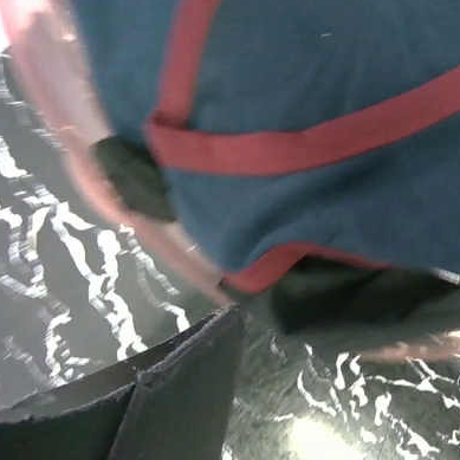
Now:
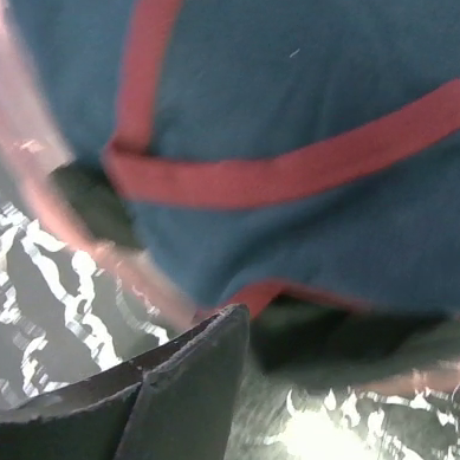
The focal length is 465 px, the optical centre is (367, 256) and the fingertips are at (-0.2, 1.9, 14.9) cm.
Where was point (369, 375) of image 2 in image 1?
[382, 340]
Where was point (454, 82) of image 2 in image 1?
out of view
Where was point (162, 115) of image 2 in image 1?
[202, 90]
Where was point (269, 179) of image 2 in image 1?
[298, 148]
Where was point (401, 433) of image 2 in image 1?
[407, 415]
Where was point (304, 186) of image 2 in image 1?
[330, 154]
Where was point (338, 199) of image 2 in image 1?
[360, 166]
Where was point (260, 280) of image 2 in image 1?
[285, 243]
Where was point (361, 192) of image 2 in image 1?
[381, 160]
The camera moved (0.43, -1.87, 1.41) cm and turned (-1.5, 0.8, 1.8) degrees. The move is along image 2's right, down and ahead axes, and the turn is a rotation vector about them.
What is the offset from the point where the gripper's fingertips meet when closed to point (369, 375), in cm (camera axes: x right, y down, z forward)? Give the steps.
Match in image 1: (382, 340)
Lens distortion: small
With the camera's turn undone = (382, 340) rotated by (1.5, -0.8, -1.8) degrees = (378, 327)
Disparity in y = 327 - 375 = -48 px
Pixels from centre = 327 - 256 = 71 px
Depth = (focal length · move down - pixels from centre · move ahead) / disparity = (465 · (-1.87) - 71 · 1.41) / (-48) = (-869.55 - 100.11) / (-48) = -969.66 / (-48) = 20.2 cm
Right of the camera = (x - centre x) · depth / focal length = (369 - 367) · 20.2 / 465 = 0.1 cm
Down from the camera = (y - centre y) · depth / focal length = (375 - 256) · 20.2 / 465 = 5.2 cm
From the fingertips = (right, down, depth) - fingertips = (0.1, 5.2, 20.2) - (-0.2, 1.9, 14.9) = (0.3, 3.3, 5.3) cm
Between the fingers? no
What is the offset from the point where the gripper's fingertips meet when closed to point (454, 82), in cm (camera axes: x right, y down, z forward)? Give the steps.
Match in image 1: out of view, so can't triangulate
Depth ≈ 15.6 cm
Right of the camera = (x - centre x) · depth / focal length = (454 - 367) · 15.6 / 465 = 2.9 cm
Down from the camera = (y - centre y) · depth / focal length = (82 - 256) · 15.6 / 465 = -5.8 cm
From the fingertips = (right, down, depth) - fingertips = (2.9, -5.8, 15.6) - (-0.2, 1.9, 14.9) = (3.1, -7.7, 0.7) cm
Between the fingers? no
